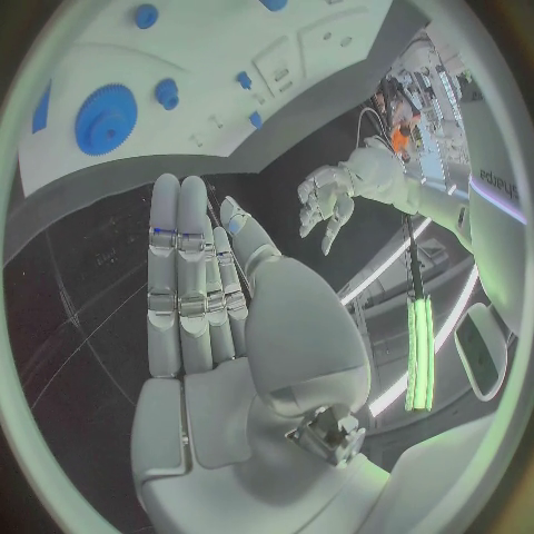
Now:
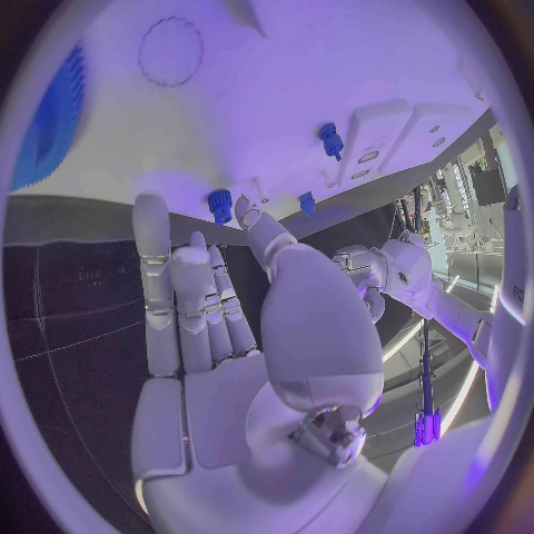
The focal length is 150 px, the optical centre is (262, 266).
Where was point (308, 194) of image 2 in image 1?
[255, 113]
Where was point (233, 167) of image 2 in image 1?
[196, 115]
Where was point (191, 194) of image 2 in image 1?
[178, 137]
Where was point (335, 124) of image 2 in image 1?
[244, 70]
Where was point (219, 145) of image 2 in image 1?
[187, 108]
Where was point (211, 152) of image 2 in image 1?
[184, 112]
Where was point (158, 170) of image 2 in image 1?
[160, 130]
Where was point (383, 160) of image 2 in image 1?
[301, 71]
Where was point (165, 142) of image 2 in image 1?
[163, 116]
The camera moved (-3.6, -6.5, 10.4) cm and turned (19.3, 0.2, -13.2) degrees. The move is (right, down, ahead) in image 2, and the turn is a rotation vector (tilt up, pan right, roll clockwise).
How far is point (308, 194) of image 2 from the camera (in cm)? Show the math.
Same point in image 1: (255, 113)
Lens distortion: too large to triangulate
Depth by eye ≈ 18.8 cm
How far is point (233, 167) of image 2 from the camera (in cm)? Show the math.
Same point in image 1: (196, 115)
Lens distortion: too large to triangulate
Depth by eye ≈ 10.2 cm
